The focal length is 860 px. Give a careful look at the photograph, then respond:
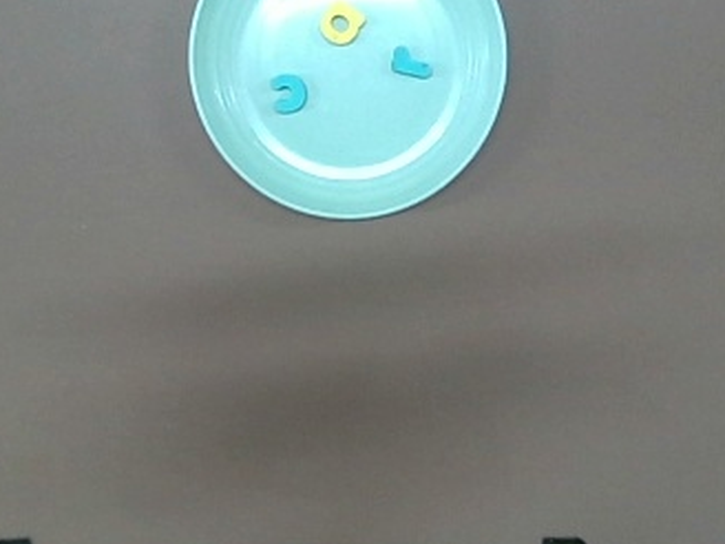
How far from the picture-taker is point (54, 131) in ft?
1.824

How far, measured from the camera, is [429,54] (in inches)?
21.39

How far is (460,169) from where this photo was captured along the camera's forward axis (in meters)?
0.544

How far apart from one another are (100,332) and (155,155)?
0.129 meters

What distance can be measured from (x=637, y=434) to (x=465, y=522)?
138 millimetres

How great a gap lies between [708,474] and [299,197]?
13.87 inches

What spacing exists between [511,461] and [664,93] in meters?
0.272

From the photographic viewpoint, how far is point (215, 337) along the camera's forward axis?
0.590m

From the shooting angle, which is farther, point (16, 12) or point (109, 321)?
point (109, 321)

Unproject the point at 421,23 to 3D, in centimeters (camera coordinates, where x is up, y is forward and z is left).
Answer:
(15.8, 53.9, -3.7)

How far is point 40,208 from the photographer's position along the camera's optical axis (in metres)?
0.568

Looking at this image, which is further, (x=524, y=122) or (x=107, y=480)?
(x=107, y=480)

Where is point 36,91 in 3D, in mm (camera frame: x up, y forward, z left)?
(118, 550, 213)

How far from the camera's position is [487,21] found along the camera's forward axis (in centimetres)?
52.4

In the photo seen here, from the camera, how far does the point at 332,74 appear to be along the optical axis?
21.50 inches

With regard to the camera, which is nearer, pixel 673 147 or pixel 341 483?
pixel 673 147

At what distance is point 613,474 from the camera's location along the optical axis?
0.619 m

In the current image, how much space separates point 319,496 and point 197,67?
0.310 metres

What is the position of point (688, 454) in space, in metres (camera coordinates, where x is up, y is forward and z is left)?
(-0.129, 0.617, -0.231)

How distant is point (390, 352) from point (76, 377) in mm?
219

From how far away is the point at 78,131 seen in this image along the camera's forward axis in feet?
1.825
